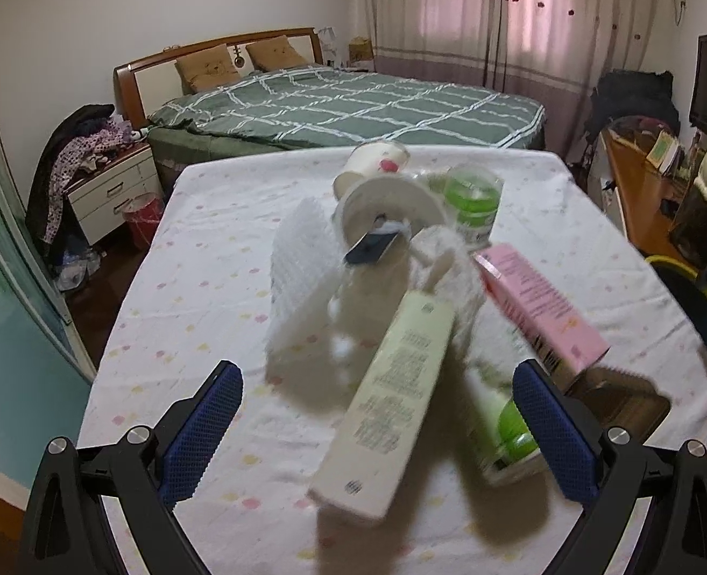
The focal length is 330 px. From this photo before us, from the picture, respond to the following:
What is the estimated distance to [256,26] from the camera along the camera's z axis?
203.8 cm

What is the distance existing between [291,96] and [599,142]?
197.9 cm

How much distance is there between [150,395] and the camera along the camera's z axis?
21.0 centimetres

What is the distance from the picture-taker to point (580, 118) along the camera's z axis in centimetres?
206.6

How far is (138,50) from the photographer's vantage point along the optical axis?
4.704 feet

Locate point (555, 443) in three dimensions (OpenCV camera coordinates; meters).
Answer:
(0.055, 0.044, 0.072)

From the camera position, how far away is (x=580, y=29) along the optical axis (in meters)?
1.630

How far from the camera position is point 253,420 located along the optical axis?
0.663 ft

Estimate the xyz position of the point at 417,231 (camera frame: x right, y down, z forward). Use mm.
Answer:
(54, -47, 274)

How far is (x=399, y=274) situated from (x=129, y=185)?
1.959 meters

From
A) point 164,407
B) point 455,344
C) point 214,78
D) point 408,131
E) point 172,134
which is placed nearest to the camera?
point 455,344

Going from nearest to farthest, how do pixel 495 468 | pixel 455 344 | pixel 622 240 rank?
pixel 495 468 < pixel 455 344 < pixel 622 240

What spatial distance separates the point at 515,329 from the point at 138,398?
0.275m

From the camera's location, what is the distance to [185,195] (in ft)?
1.361

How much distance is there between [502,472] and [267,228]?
32.2 centimetres

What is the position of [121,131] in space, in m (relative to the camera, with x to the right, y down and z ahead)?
(-1.398, -0.898, 1.451)

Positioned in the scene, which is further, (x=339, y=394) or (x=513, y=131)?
(x=513, y=131)

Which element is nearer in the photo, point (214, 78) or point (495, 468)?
point (495, 468)

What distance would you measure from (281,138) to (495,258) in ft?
3.627

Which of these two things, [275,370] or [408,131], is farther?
[408,131]

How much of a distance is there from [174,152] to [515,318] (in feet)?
6.044

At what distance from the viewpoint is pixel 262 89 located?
6.065 ft

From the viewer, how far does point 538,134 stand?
57.37 inches
